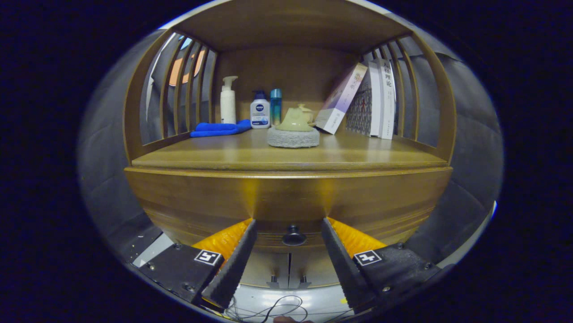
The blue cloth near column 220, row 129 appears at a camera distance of 0.314 m.
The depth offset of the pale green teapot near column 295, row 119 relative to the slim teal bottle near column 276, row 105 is -0.221 m.
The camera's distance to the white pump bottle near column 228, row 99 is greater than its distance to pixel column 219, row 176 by 0.233 m.
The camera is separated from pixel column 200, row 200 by 0.126 m.
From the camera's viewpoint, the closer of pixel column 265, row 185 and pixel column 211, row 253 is pixel column 211, row 253.
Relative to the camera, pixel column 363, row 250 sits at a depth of 0.073 m.
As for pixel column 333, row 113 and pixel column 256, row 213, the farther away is pixel column 333, row 113.
